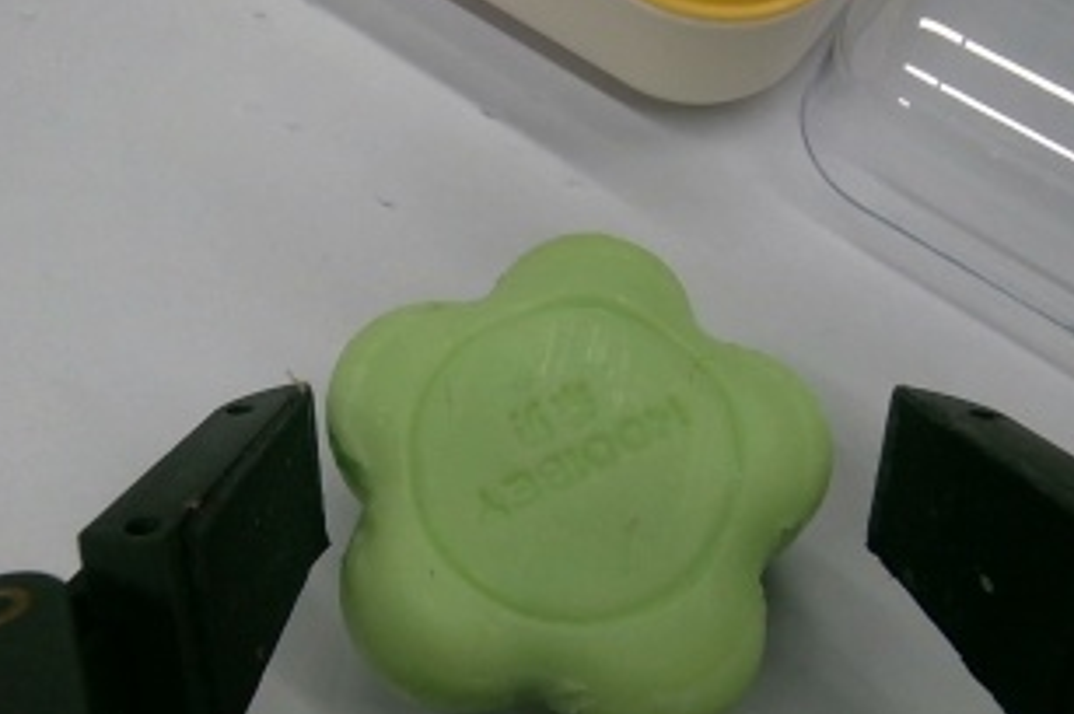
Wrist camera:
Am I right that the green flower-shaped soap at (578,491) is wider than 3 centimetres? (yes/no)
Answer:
yes
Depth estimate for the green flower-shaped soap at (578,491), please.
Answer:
8.6 centimetres
